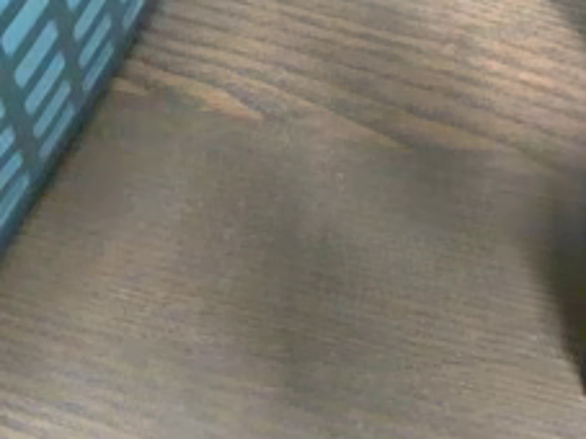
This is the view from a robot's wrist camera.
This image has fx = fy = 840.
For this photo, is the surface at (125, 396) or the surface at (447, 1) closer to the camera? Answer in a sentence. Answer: Of the two, the surface at (125, 396) and the surface at (447, 1), the one nearest the camera is the surface at (125, 396).
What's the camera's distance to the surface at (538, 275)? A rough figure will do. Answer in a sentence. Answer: Seen from the camera, the surface at (538, 275) lies at a depth of 403 mm.
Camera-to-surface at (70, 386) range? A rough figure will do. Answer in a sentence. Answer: The camera sees the surface at (70, 386) at a depth of 382 mm.
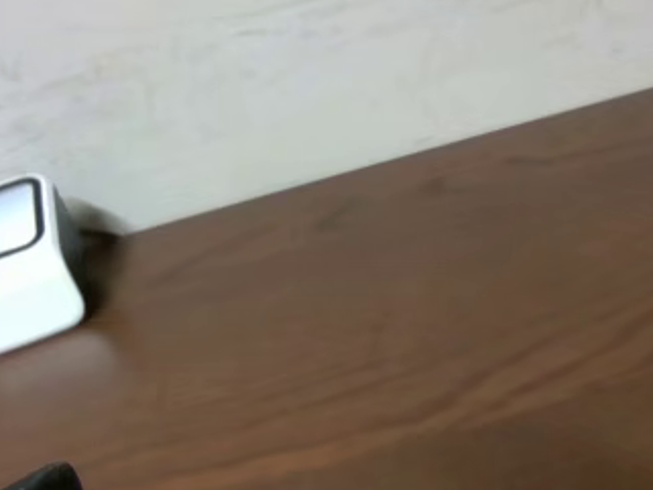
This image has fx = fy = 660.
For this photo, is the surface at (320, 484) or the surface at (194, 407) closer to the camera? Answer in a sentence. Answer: Of the two, the surface at (320, 484) and the surface at (194, 407), the one nearest the camera is the surface at (320, 484).
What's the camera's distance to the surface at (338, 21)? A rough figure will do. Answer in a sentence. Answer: Seen from the camera, the surface at (338, 21) lies at a depth of 553 mm.
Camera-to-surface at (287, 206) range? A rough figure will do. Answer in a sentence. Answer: The camera sees the surface at (287, 206) at a depth of 584 mm.
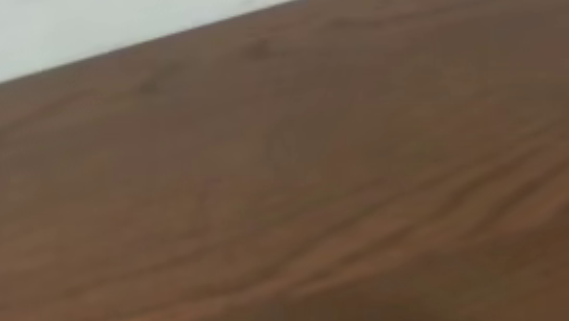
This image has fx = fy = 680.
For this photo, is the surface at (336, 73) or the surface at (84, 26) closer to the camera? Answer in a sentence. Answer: Of the two, the surface at (336, 73) and the surface at (84, 26), the one nearest the camera is the surface at (336, 73).
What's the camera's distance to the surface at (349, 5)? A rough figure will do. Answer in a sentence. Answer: Seen from the camera, the surface at (349, 5) lies at a depth of 574 mm.
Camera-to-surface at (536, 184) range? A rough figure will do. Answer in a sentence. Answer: The camera sees the surface at (536, 184) at a depth of 353 mm.
